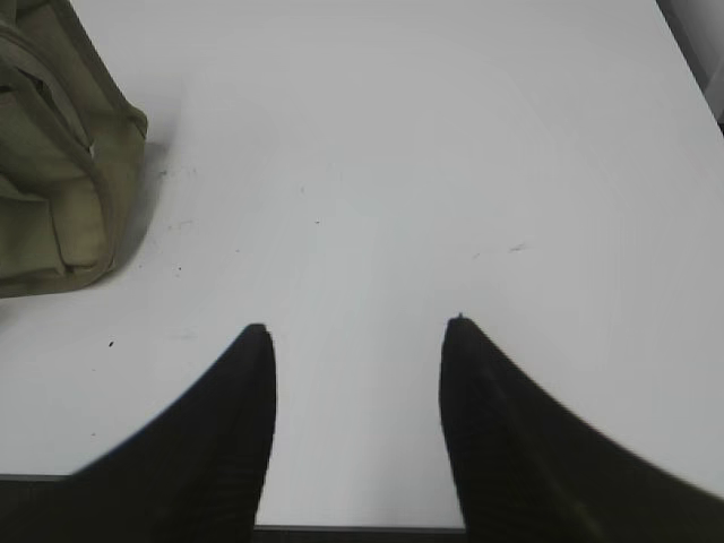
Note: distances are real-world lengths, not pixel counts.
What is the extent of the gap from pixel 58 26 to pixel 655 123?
440mm

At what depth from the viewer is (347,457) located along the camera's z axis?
12.82 inches

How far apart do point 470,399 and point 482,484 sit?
0.013 m

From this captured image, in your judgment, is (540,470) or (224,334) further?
(224,334)

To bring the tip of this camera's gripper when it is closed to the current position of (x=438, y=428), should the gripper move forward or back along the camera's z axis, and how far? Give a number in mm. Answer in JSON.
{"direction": "forward", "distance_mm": 211}

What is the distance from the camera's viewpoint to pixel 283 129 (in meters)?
0.469

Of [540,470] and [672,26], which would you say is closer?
[540,470]

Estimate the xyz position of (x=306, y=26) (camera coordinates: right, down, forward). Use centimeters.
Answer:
(-5.7, -21.8, 54.1)

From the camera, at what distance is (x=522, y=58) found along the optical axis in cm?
51.0

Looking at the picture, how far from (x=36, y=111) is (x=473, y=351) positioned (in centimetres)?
28.3

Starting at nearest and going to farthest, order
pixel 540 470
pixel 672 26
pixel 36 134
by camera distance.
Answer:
pixel 540 470 → pixel 36 134 → pixel 672 26

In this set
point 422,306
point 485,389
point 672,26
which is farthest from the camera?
point 672,26

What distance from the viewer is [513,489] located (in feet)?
0.242

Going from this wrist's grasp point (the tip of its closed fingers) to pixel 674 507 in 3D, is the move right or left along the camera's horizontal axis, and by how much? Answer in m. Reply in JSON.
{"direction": "right", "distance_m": 0.034}

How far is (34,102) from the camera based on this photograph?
287mm

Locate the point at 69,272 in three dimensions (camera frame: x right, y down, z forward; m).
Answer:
(-0.197, 0.014, 0.374)

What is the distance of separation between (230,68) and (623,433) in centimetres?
42.9

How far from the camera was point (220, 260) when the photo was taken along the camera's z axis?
400mm

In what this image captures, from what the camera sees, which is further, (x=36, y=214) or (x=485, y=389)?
(x=36, y=214)

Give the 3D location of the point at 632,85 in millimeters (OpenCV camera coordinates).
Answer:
(234, -144, 488)

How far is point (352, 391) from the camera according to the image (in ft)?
1.136

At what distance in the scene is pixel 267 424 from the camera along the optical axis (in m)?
0.110

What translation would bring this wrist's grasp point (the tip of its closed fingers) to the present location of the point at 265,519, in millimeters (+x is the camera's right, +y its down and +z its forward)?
(-54, 123, 188)

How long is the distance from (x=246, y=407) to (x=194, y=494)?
28 millimetres

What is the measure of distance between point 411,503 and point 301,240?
19.2 centimetres

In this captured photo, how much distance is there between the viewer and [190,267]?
0.397 metres

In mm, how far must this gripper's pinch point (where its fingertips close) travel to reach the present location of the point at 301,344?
249
